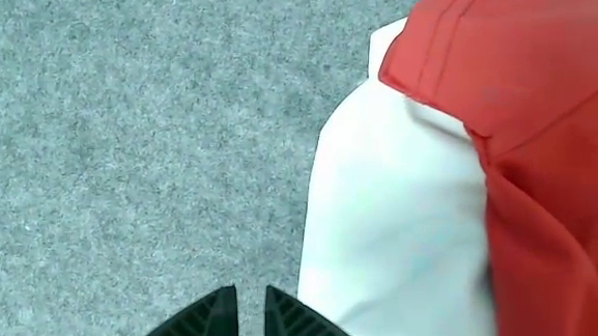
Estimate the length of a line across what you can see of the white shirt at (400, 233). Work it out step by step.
Real size ≈ 6.5 cm
Opposite edges: (302, 244), (485, 225)
Apparent size = √((485 − 302)² + (244 − 225)²) = 184 px
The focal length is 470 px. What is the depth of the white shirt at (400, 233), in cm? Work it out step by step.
Depth = focal length × real size / apparent size = 470 × 6.5 / 184 = 16.6 cm
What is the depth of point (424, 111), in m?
0.163
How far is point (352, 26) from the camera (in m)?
0.212
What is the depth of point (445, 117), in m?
0.159
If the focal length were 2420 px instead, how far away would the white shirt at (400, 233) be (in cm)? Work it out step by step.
Depth = focal length × real size / apparent size = 2420 × 6.5 / 184 = 85.5 cm
